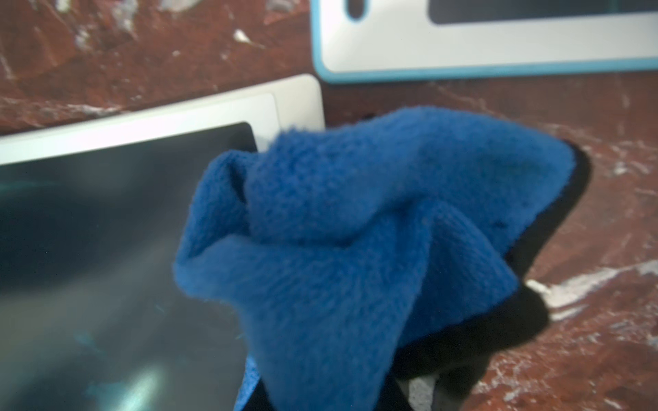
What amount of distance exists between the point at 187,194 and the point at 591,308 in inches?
6.33

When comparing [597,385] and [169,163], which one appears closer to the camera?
[169,163]

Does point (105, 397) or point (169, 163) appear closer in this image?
point (169, 163)

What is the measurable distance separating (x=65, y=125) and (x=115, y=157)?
2.0 cm

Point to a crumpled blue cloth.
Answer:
(355, 231)

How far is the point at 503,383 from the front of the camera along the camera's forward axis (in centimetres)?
10.6

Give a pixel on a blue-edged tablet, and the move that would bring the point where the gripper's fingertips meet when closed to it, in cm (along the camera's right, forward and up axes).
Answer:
[462,53], offset (3.6, -3.4, 8.8)

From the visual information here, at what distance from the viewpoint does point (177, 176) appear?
80mm

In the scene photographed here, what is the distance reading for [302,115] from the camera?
7.2cm

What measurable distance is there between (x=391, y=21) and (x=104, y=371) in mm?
187

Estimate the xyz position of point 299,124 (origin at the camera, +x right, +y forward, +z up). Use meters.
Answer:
(-0.008, 0.073, 0.023)

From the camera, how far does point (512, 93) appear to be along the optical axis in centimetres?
6.9

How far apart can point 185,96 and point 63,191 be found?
0.060 metres

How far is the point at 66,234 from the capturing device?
0.091 m

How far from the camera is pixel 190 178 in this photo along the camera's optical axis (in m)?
0.080

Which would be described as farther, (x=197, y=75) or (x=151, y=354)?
(x=151, y=354)

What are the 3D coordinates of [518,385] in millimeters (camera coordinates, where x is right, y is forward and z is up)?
(90, 106, -79)

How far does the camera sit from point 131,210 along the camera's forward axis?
0.281ft

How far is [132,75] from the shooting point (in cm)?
7.3
